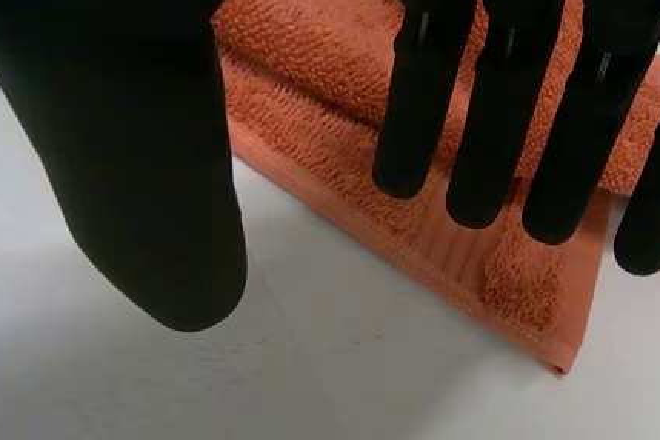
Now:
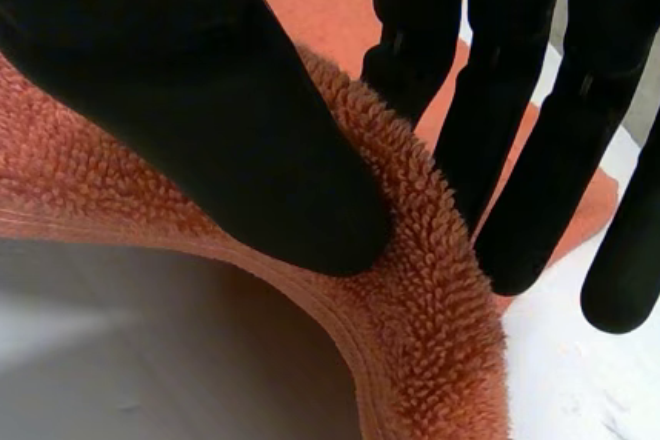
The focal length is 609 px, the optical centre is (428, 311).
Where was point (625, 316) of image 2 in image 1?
moved
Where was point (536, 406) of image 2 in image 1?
out of view
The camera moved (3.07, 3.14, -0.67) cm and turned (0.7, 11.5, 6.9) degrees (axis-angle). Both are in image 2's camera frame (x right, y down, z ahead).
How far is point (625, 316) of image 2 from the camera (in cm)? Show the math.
In image 1: it moved, so can't triangulate
Depth by eye ≈ 13.4 cm
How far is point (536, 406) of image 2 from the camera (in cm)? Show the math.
In image 1: out of view, so can't triangulate
Depth by eye ≈ 23.8 cm
